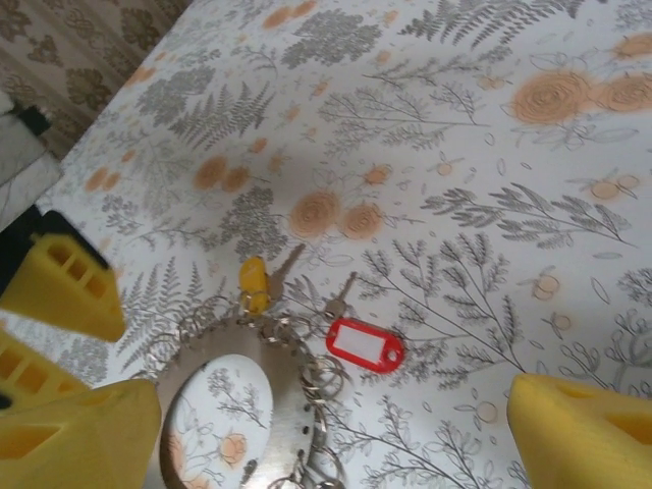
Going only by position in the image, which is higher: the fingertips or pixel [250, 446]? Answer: The fingertips
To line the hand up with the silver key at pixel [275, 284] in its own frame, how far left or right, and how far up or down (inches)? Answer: Left 1.5 inches; down 2.8 inches
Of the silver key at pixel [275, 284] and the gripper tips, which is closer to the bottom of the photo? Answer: The gripper tips
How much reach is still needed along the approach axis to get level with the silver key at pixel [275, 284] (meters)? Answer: Approx. 0.172 meters
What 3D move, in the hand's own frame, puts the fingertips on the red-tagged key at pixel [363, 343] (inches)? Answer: Right 0.8 inches; down 3.0 inches; forward 4.4 inches
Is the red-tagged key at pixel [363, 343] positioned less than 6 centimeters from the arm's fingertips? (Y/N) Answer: N
